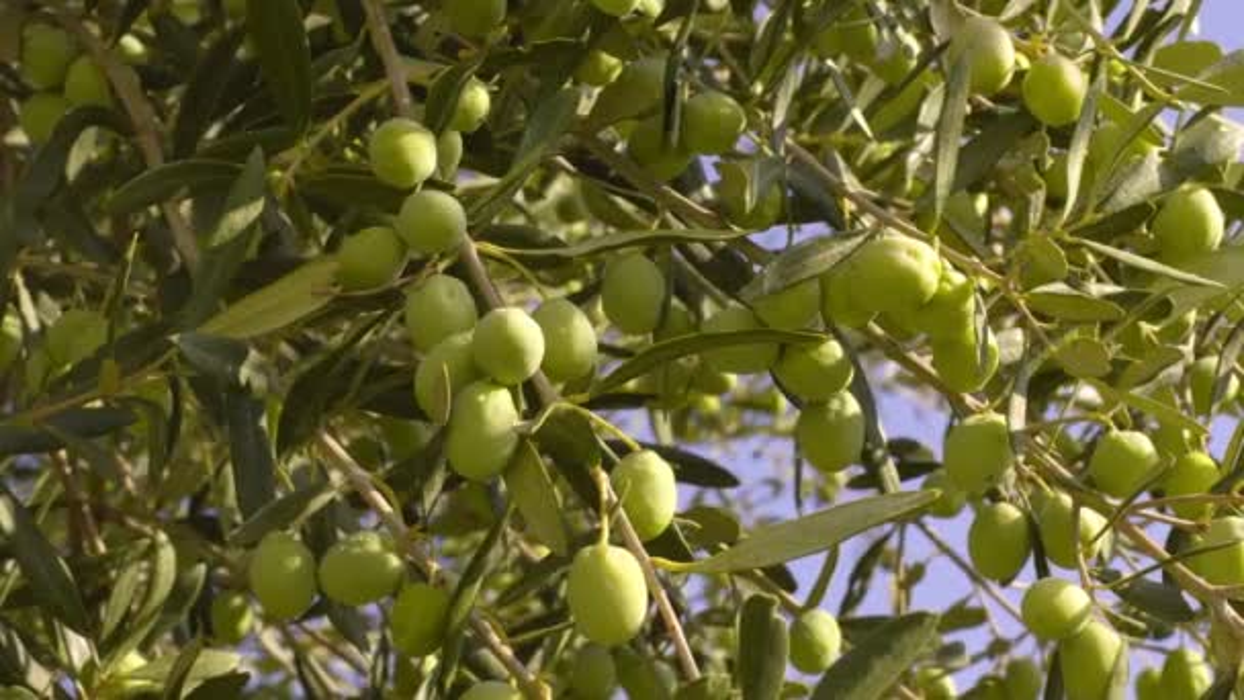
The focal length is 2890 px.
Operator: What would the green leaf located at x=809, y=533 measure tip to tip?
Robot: approximately 5.9 centimetres
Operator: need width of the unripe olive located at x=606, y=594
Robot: approximately 1.6 centimetres
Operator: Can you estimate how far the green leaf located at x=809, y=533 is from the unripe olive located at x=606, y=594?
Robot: approximately 4.9 centimetres
